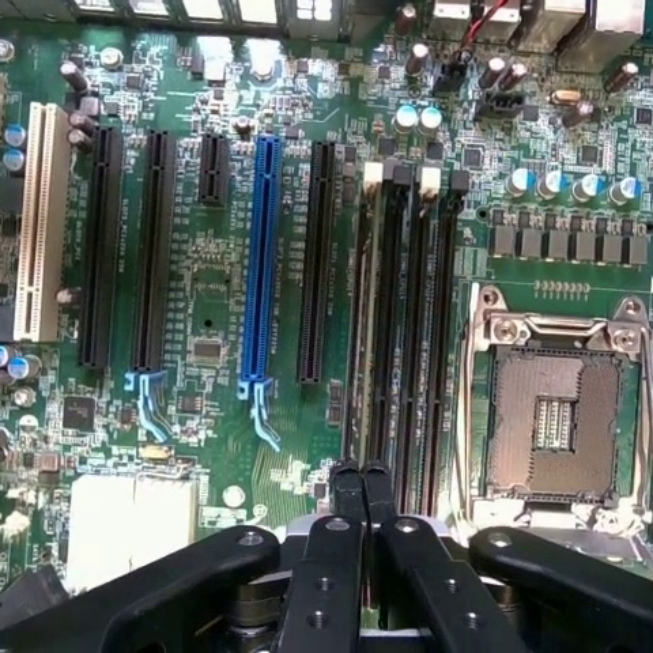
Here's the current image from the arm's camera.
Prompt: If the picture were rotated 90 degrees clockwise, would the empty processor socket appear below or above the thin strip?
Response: below

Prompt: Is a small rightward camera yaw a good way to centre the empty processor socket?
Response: yes

